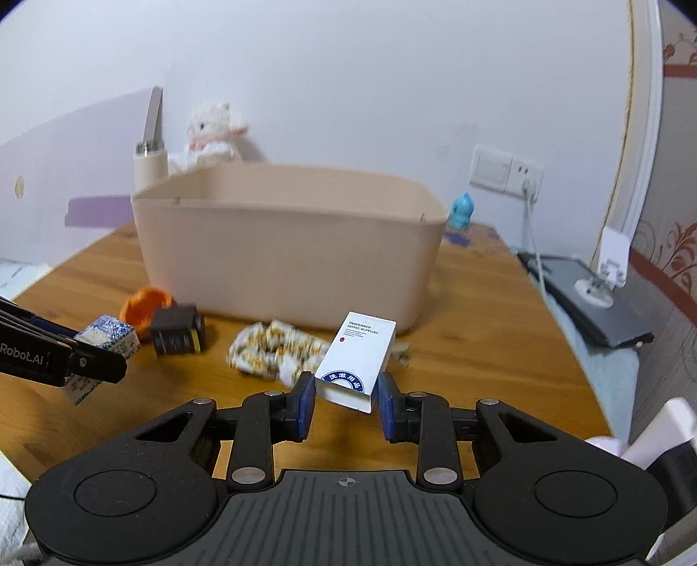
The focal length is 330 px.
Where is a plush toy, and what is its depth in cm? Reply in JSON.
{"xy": [211, 136], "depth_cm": 56.5}
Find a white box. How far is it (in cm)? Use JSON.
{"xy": [347, 374], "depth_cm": 13.7}
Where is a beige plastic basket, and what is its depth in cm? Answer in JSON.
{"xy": [306, 246], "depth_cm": 23.8}
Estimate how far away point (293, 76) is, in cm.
57.2
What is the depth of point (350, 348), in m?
0.15
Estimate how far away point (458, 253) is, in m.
0.50
